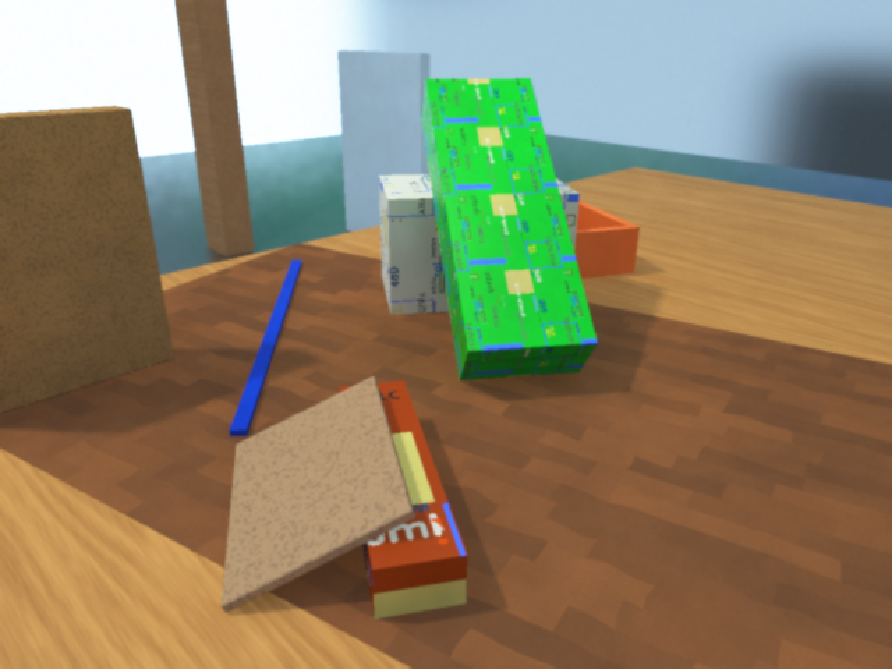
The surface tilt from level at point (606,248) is 90 deg.
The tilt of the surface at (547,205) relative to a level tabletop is 38 deg.
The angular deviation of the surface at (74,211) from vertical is 0 deg.
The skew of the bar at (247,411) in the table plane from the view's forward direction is 5 deg.
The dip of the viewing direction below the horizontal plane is 24 deg.
